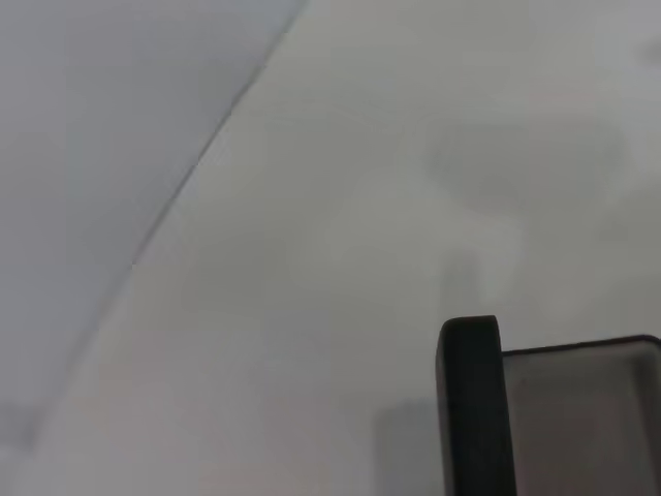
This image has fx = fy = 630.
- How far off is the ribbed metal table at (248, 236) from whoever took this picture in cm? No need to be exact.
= Ribbed metal table not visible
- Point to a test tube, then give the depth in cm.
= Not visible
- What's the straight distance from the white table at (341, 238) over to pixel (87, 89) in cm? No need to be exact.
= 17
